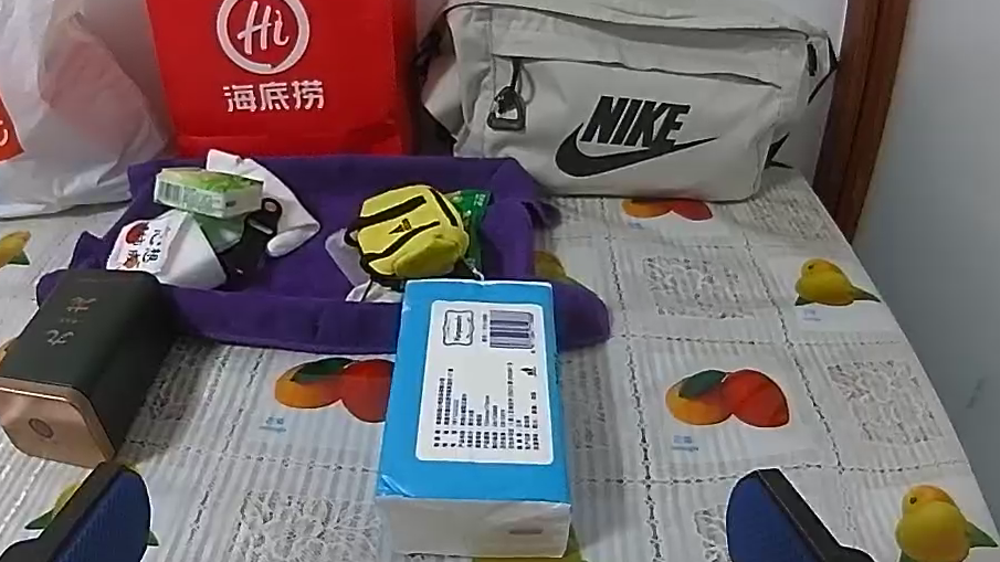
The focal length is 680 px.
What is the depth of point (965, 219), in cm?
50.4
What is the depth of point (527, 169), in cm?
58.9
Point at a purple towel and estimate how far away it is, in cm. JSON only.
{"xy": [293, 304], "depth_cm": 43.2}
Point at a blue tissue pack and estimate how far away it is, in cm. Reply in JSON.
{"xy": [471, 473], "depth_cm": 29.9}
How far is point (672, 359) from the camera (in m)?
0.432
